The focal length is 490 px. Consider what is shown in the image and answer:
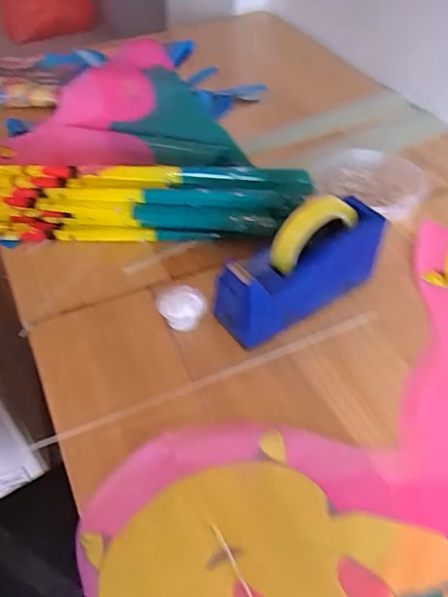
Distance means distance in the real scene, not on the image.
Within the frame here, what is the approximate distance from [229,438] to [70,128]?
624 mm

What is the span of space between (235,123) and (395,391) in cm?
66.6

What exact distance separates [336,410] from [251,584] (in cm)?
19.0

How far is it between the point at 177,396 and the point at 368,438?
0.20 meters

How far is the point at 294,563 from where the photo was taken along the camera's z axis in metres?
0.41

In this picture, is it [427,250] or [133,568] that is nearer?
[133,568]

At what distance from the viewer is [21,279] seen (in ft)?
2.10

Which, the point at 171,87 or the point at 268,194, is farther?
the point at 171,87

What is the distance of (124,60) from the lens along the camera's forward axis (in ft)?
3.14

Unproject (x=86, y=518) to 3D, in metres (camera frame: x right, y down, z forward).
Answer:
(-0.121, 0.194, 0.423)

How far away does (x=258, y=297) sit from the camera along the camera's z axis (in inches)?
20.13

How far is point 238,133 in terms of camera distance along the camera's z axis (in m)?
1.00

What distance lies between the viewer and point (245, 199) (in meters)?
0.66

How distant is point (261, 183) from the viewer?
26.97 inches

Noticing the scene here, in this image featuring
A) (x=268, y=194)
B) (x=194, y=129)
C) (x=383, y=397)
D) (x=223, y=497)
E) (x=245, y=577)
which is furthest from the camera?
(x=194, y=129)

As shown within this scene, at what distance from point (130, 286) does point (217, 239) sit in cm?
14.0

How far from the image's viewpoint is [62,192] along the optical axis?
689 millimetres

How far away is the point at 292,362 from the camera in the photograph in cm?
55.3

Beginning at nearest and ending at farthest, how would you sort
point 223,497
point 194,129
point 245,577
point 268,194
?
point 245,577
point 223,497
point 268,194
point 194,129

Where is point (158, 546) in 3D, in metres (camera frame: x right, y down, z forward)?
(-0.058, 0.219, 0.427)

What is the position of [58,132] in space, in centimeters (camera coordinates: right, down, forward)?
(-28.6, -28.7, 84.9)

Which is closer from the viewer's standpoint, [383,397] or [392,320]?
[383,397]

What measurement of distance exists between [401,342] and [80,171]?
1.561 feet
